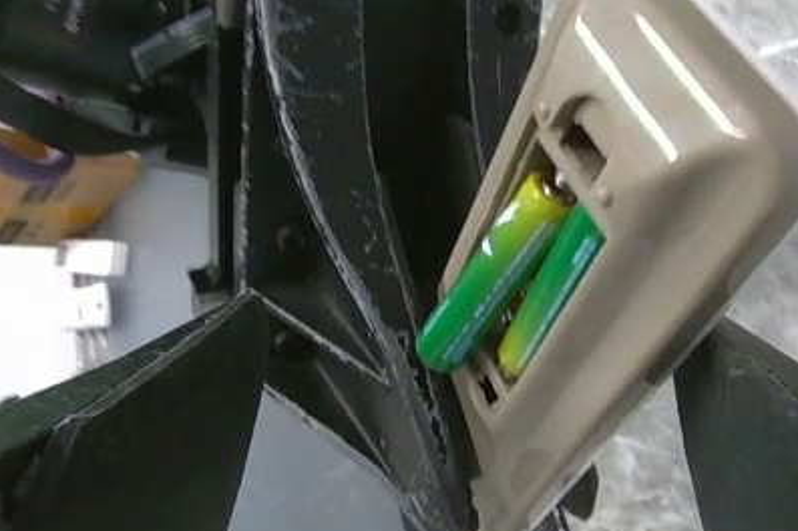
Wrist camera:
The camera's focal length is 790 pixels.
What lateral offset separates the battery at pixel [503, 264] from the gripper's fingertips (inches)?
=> right 0.3 inches
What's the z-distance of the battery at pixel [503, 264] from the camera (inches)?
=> 5.2 inches
